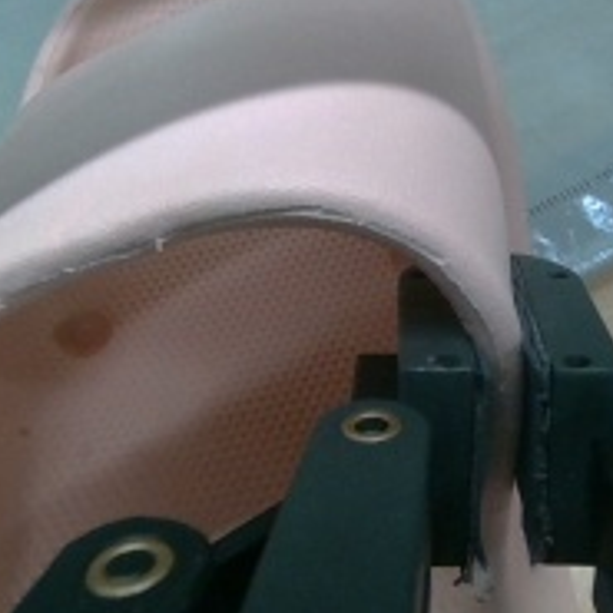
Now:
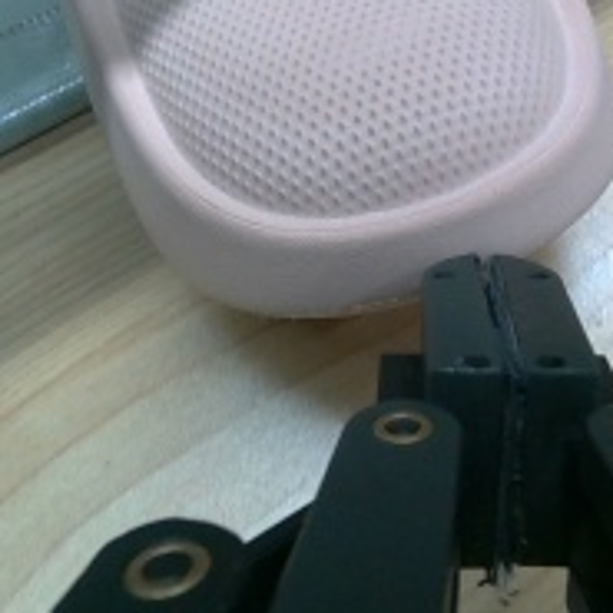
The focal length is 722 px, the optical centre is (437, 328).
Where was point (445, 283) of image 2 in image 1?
moved
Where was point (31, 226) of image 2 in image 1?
out of view
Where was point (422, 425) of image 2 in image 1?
on the gripper
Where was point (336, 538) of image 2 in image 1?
on the gripper
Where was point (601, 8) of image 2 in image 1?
out of view
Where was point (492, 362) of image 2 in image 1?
on the gripper
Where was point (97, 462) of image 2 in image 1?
out of view
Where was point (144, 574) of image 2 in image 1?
on the gripper
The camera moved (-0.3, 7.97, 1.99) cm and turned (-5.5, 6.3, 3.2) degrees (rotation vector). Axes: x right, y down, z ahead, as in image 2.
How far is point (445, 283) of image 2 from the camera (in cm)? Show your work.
In image 1: it moved, so can't triangulate
Estimated depth ≈ 9.9 cm
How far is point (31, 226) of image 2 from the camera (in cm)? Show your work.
In image 1: out of view, so can't triangulate
Estimated depth ≈ 14.9 cm
